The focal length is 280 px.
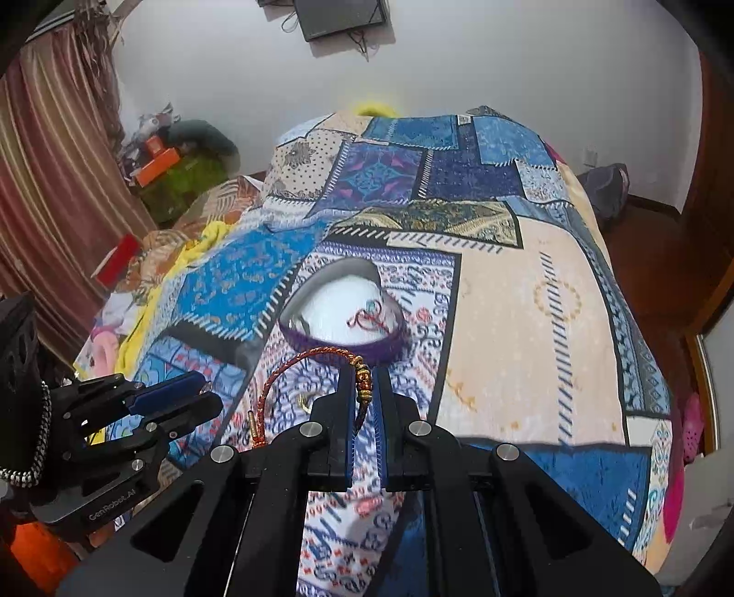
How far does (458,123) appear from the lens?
1.995 ft

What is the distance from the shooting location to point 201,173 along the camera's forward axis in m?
1.389

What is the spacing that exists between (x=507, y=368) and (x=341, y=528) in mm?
164

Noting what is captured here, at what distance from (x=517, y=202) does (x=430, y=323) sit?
12.07 inches

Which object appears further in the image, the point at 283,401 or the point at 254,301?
the point at 254,301

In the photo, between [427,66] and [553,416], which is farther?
[427,66]

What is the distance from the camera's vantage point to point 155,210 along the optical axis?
1.411 metres

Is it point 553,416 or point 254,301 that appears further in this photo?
point 254,301

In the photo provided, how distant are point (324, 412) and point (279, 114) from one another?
65.92 inches

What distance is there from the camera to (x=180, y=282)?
39.8cm

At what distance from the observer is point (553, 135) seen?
1.001 meters

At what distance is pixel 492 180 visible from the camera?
1.606 feet

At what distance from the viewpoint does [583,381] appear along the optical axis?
16.5cm

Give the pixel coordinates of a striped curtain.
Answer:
[55,183]

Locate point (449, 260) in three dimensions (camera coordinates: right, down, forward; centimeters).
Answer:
(9.5, -4.4, 28.2)

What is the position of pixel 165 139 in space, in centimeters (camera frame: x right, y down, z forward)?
(-106.7, -91.0, 111.2)

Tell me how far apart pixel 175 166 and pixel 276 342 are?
61.51 inches

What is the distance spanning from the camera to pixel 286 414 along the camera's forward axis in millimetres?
201
